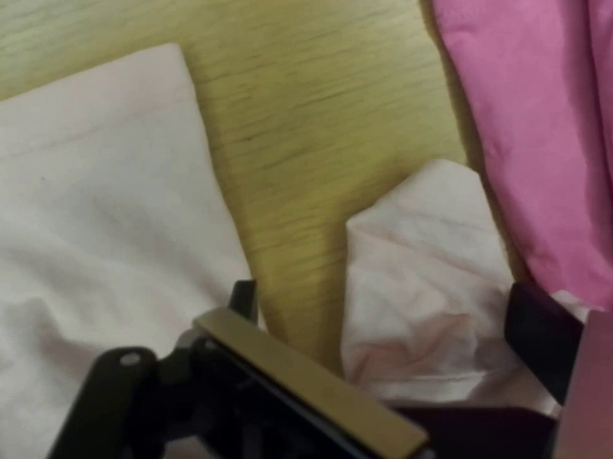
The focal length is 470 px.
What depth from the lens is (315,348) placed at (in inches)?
7.06

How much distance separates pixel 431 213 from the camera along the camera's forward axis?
0.539 ft

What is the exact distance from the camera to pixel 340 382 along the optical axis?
92 millimetres

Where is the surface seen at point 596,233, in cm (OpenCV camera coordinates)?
(11.2, 0.2, 18.4)

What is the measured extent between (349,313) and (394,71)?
0.289ft

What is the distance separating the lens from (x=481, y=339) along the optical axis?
0.161 metres

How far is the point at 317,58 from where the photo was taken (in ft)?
0.545

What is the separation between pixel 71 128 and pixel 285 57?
0.255 ft

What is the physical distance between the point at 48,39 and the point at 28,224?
63mm

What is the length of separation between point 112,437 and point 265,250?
9.9cm

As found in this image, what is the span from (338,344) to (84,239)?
100mm

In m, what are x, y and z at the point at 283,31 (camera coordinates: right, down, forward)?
(-0.008, -0.069, 0.164)

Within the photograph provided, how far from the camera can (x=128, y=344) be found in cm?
16.8

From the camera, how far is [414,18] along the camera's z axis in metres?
0.168

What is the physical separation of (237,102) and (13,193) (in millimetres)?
83

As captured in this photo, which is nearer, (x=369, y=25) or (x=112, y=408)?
(x=112, y=408)

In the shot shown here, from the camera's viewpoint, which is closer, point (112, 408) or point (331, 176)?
point (112, 408)

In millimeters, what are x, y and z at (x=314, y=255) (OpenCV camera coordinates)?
(3, 10, 175)

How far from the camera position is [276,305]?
0.176 m

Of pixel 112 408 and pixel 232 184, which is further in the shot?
pixel 232 184

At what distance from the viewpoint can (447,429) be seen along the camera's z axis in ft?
0.286
